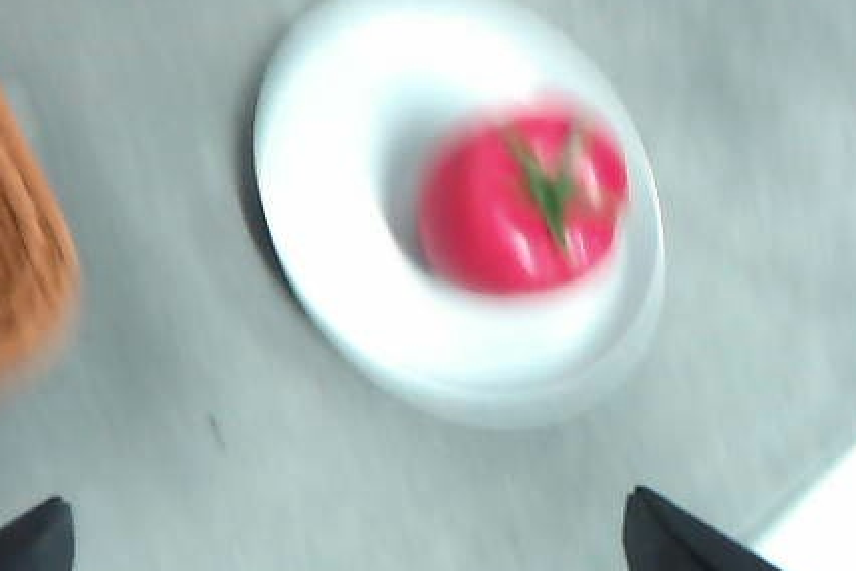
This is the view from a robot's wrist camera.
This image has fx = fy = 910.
**The gripper tips — how far from the white plate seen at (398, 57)? (in millimetres)**
304

**With 98 millimeters more along my pointing direction, would I still be short of the tomato? (yes/no)**
Yes

**In which lateral direction, left or right, does the tomato sit relative to the gripper?**
right

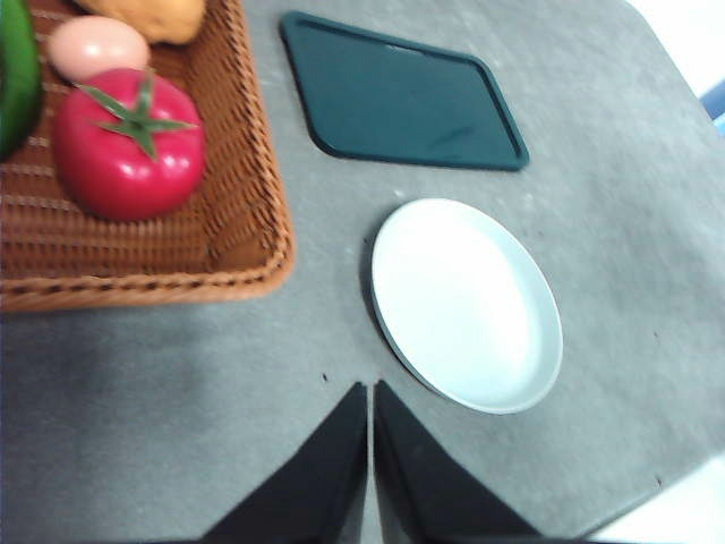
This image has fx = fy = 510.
**The gripper tips — how far from the tomato? (in millimetres)**
213

**With 100 millimeters more along my pointing direction, would I still be short of the white plate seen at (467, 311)? (yes/no)**
Yes

**In which lateral direction, left or right, does the brown wicker basket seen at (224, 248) sit relative to the gripper?**
left

